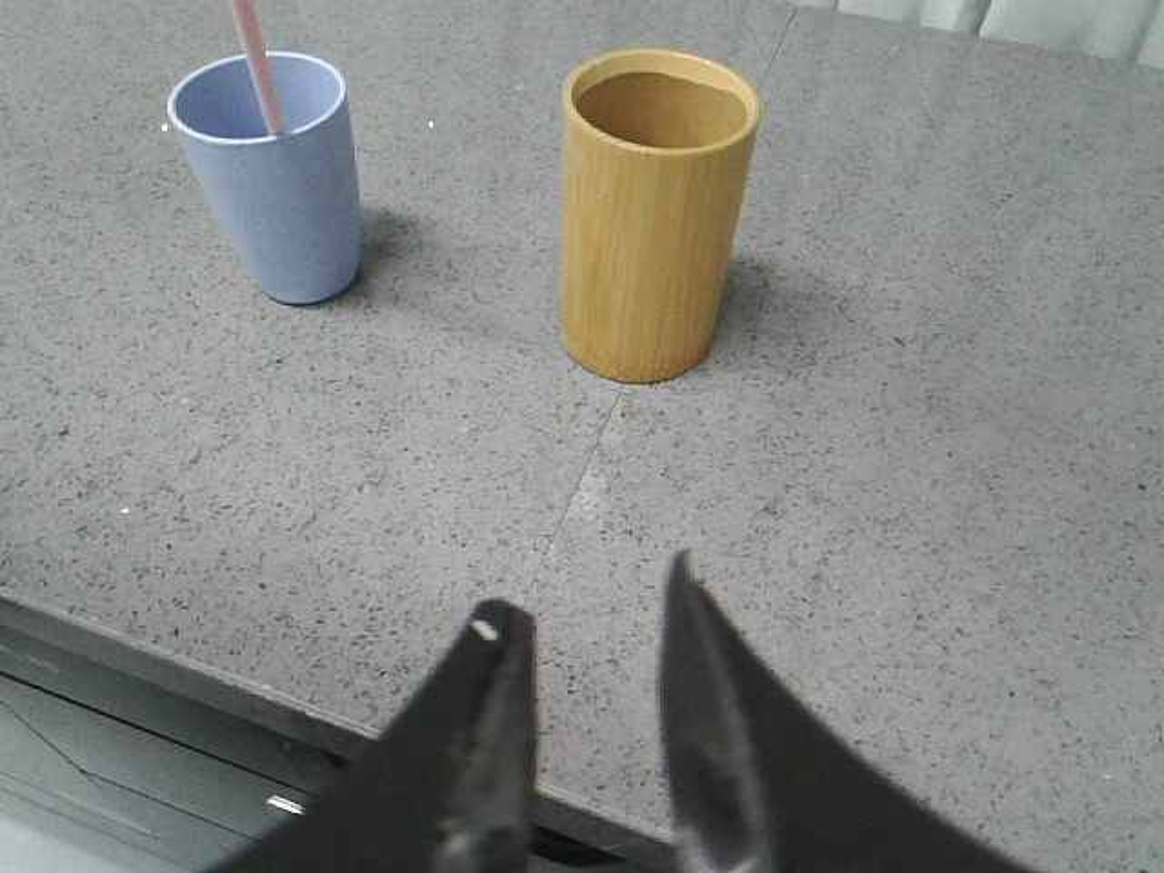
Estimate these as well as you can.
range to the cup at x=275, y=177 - 40.1cm.
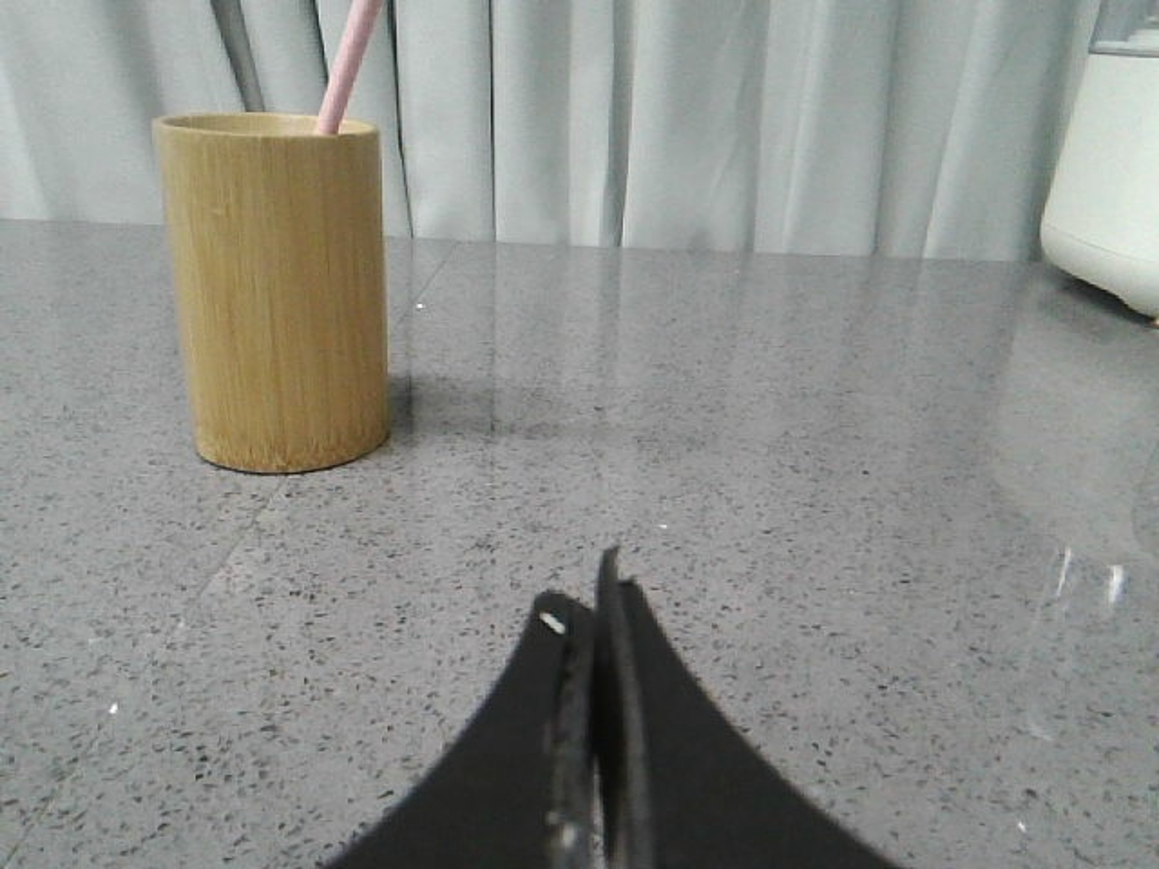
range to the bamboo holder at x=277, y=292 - 32.9cm.
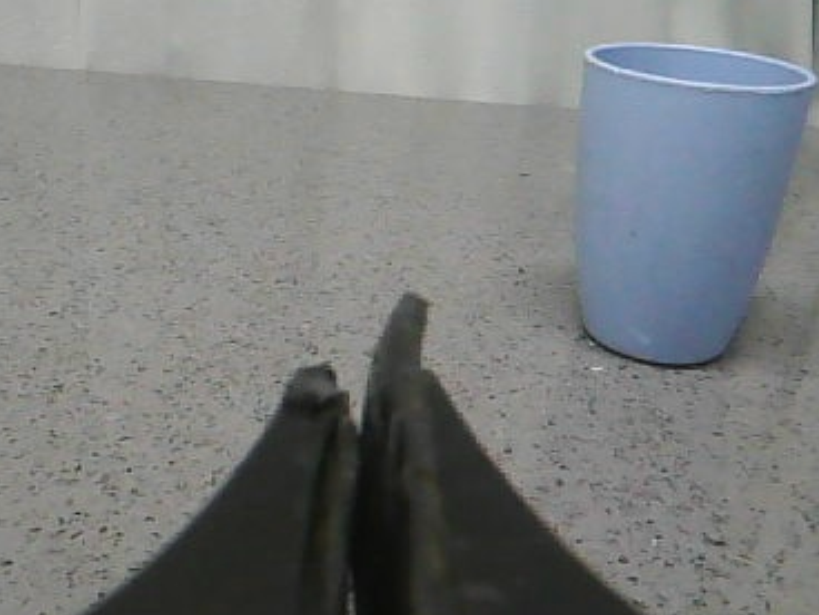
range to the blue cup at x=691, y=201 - 36.4cm.
